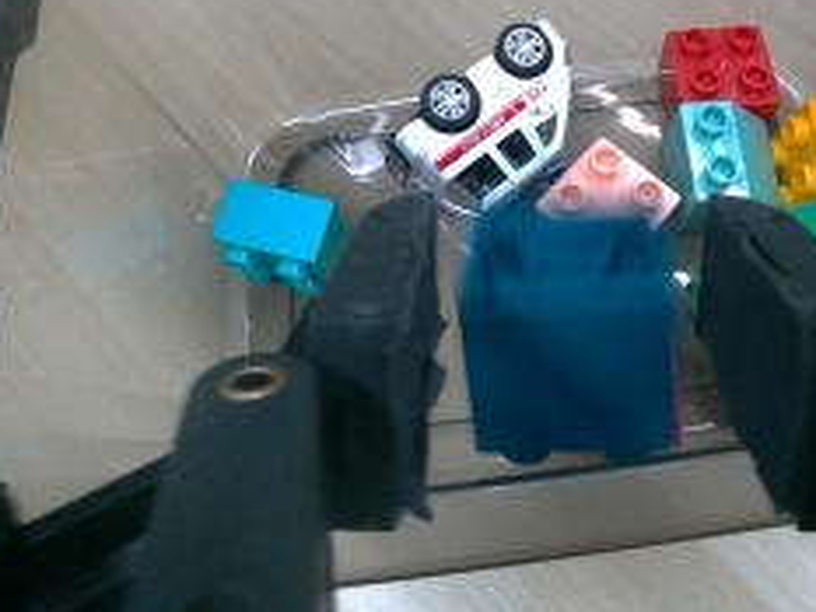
The estimated length of the white toy car is 5cm.
A grasp on the white toy car requires a jaw opening of about 3cm.
